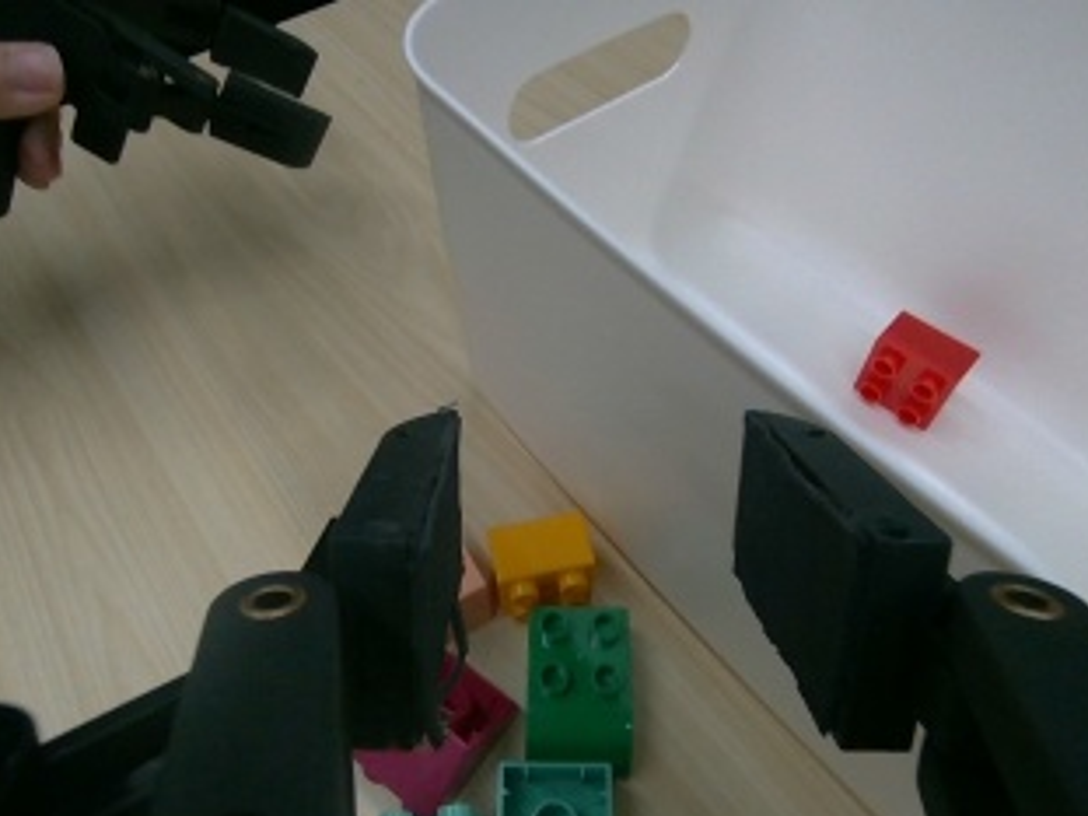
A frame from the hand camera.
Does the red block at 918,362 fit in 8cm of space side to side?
Yes

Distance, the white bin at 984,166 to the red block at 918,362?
7.1cm

